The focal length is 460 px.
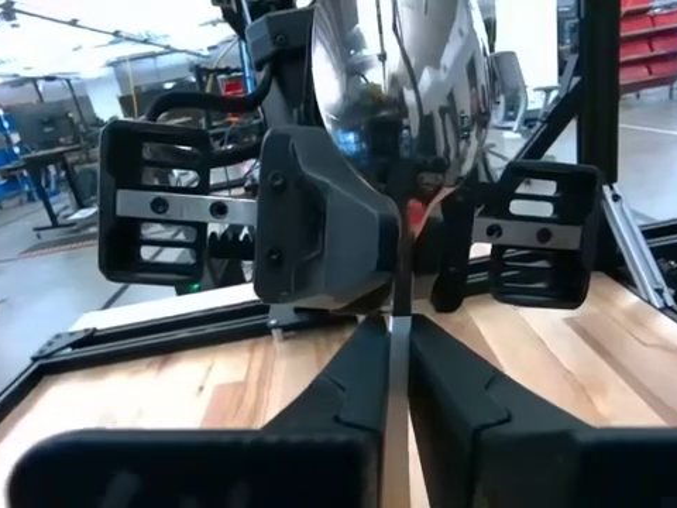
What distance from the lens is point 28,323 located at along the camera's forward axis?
10.221ft

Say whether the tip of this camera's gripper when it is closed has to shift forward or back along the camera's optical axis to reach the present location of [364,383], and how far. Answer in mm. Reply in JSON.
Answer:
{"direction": "back", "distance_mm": 39}

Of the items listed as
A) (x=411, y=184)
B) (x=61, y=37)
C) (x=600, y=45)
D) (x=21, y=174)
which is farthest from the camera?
(x=21, y=174)

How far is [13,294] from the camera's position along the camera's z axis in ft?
12.336

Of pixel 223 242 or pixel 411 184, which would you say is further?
pixel 223 242

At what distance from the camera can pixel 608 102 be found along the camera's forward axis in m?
0.486

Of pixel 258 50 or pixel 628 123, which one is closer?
pixel 258 50

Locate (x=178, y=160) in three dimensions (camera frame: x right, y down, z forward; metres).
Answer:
(-0.060, -0.035, 0.174)

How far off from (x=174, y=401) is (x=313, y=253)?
40.8 cm

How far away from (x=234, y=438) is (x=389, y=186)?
0.081 metres

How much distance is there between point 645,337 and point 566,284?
327mm

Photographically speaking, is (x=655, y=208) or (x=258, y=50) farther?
(x=655, y=208)

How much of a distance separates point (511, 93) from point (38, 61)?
173.38 inches

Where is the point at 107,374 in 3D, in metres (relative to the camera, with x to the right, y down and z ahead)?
(-0.280, 0.147, 0.563)

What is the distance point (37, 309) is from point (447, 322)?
364.7 cm

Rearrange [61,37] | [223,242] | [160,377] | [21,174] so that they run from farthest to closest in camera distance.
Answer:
[21,174]
[61,37]
[160,377]
[223,242]

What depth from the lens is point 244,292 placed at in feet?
2.262

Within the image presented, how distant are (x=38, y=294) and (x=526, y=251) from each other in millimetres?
4229

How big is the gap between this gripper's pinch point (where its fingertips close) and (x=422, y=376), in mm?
26

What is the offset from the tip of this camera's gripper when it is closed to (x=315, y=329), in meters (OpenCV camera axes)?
(-0.043, 0.073, 0.454)

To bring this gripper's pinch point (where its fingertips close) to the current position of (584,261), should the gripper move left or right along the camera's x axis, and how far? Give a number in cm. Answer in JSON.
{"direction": "right", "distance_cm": 8.0}

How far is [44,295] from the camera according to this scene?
3.617 metres

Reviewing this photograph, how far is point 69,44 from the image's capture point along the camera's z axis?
4467mm

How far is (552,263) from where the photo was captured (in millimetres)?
180

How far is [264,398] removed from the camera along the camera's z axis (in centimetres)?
45.7

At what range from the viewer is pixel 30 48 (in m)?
4.483

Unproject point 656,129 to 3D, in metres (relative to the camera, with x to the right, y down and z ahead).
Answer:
(2.961, -1.161, 4.107)
